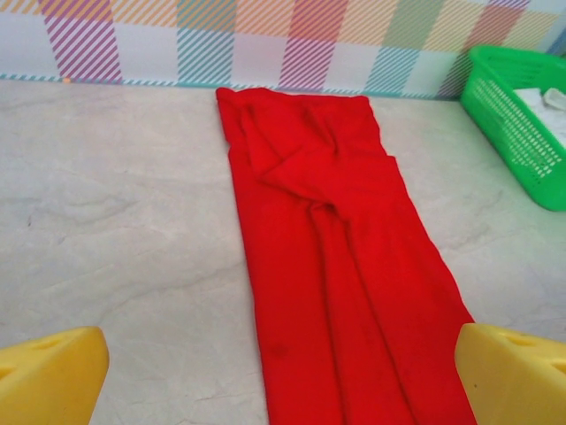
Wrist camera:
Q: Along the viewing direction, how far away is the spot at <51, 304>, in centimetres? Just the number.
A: 30.7
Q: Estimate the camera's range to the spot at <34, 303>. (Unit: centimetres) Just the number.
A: 30.5
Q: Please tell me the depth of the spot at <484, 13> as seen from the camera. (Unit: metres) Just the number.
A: 0.613
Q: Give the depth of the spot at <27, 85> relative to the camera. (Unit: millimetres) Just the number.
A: 486
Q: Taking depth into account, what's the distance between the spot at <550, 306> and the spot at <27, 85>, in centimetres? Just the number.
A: 74.6
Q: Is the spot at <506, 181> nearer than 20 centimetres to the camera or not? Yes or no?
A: No
